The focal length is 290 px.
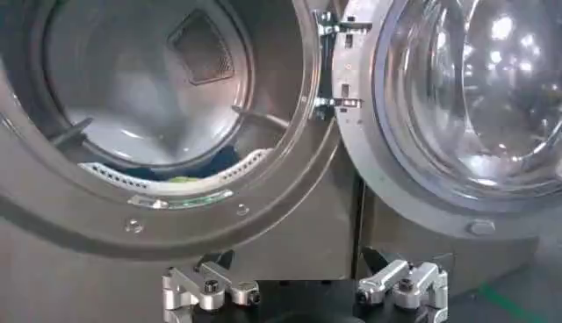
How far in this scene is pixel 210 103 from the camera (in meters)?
0.29

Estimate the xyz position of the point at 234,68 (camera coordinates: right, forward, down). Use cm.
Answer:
(-4.5, 28.6, -9.2)

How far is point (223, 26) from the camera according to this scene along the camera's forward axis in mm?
276

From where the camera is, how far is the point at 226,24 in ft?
0.90

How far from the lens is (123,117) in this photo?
0.27 m

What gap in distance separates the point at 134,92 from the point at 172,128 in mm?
46

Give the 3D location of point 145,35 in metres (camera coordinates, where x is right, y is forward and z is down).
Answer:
(-0.121, 0.260, -0.114)

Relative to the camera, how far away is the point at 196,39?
27.4 centimetres

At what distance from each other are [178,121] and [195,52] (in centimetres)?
6.8

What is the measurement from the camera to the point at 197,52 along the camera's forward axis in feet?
0.91

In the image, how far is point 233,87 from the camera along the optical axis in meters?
0.29

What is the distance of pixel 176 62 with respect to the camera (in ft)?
0.90

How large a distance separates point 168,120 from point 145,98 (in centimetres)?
2.8

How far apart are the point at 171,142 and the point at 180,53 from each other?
8.5 centimetres
